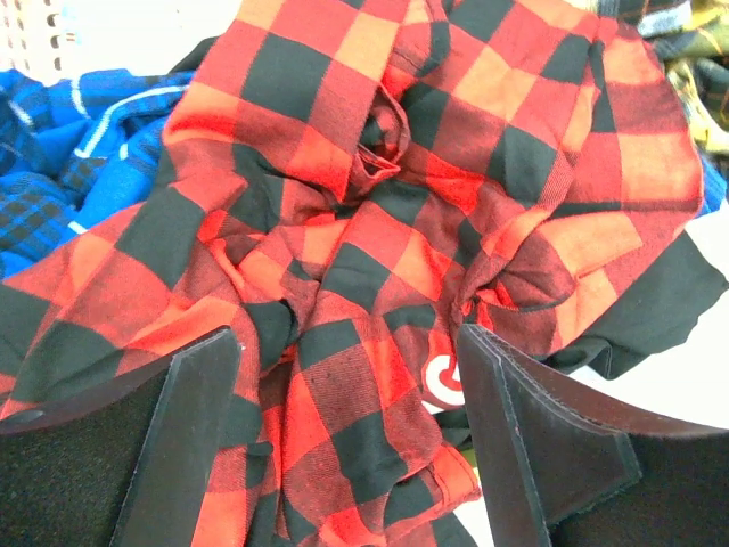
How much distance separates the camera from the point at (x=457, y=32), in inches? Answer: It's roughly 10.1 inches from the lens.
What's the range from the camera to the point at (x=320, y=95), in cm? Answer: 23.2 centimeters.
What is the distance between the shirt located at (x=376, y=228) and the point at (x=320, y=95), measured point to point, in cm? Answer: 8.9 centimeters
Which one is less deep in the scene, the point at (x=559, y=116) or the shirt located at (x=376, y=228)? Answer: Closer: the point at (x=559, y=116)
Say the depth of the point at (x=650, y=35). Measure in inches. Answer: The camera is 15.5 inches from the point at (x=650, y=35).
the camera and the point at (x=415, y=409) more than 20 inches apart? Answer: nope
